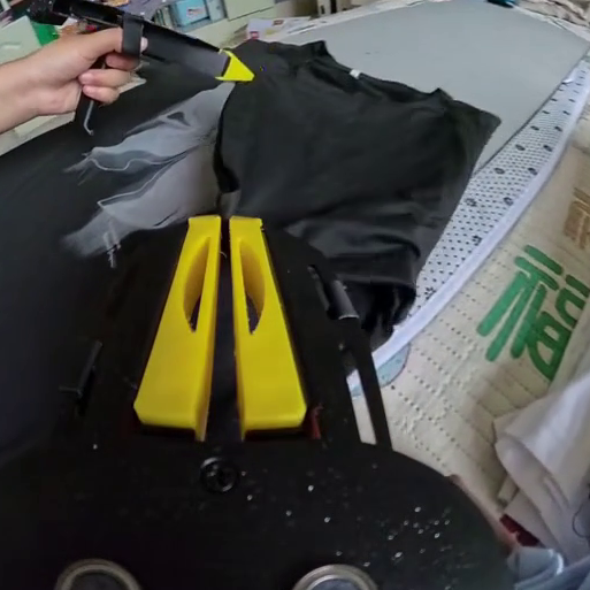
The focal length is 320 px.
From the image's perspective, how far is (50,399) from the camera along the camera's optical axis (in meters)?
0.16

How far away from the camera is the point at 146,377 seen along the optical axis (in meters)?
0.07

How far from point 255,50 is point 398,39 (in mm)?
271

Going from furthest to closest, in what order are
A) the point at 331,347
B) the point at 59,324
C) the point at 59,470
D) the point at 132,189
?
1. the point at 132,189
2. the point at 59,324
3. the point at 331,347
4. the point at 59,470

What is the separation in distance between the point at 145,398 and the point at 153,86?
20.04 inches

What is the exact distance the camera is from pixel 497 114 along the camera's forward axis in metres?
0.32

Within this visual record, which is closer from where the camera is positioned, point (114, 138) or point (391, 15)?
point (114, 138)

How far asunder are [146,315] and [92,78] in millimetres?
256

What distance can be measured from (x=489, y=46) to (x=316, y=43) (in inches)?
14.12

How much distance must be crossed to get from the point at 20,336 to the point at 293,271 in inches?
8.50

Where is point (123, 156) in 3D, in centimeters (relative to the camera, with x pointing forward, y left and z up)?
(29.8, 18.6, 14.8)

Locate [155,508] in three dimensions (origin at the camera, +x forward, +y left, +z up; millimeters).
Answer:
(44, 20, -35)

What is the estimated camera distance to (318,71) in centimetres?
37.3

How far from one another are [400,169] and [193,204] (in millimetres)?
179

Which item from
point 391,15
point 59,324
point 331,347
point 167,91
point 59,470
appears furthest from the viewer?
point 391,15

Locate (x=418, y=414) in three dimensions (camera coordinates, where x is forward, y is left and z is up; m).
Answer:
(0.184, -0.073, -0.071)

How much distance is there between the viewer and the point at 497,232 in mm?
239

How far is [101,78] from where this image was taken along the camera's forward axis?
0.20 metres

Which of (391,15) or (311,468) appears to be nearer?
(311,468)

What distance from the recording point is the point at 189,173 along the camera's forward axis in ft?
0.92

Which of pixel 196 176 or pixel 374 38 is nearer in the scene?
pixel 196 176

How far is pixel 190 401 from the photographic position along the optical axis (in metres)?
0.06

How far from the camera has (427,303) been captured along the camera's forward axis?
0.702ft
